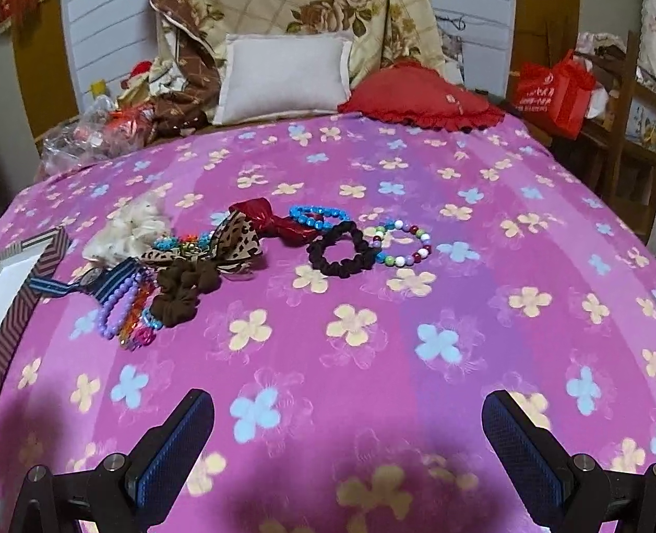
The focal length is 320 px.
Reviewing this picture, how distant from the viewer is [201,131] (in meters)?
0.871

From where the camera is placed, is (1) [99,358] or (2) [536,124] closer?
(1) [99,358]

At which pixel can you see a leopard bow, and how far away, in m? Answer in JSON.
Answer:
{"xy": [235, 240], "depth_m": 0.298}

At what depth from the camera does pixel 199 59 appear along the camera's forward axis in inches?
32.49

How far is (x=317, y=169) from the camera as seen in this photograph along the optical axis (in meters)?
0.479

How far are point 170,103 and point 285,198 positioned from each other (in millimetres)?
739

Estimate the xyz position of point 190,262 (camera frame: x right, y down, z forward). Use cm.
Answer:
(-13.6, -0.6, 29.9)

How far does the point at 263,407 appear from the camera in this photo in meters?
0.202

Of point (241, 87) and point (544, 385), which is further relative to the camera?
point (241, 87)

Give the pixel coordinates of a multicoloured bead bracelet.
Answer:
(405, 245)

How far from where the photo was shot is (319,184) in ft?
1.441

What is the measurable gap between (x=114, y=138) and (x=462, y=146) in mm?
954

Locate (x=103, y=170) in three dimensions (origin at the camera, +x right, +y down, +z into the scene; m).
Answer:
(-0.566, -0.260, 0.644)

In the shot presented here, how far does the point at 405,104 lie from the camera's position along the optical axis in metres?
0.682

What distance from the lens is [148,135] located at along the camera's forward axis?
0.843 m

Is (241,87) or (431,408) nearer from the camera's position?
(431,408)

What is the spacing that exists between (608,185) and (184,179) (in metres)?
1.241

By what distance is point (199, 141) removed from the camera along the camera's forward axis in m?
0.664

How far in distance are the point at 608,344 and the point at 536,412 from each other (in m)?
0.123

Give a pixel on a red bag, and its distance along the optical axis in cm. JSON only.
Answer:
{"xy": [557, 91], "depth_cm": 78.4}

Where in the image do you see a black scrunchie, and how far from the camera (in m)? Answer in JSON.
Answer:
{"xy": [343, 250], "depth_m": 0.326}
